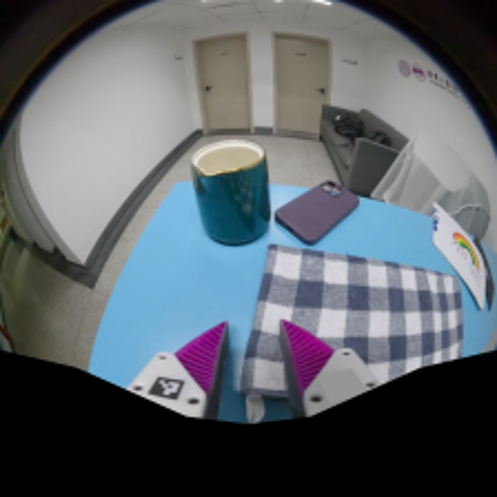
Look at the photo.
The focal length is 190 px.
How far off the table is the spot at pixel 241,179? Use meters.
0.10
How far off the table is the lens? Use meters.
0.21
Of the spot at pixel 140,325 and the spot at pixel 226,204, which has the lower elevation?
spot at pixel 140,325
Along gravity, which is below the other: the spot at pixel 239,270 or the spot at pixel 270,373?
spot at pixel 239,270
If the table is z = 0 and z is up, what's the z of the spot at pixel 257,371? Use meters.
0.03
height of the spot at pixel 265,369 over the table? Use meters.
0.03
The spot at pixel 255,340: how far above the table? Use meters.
0.02
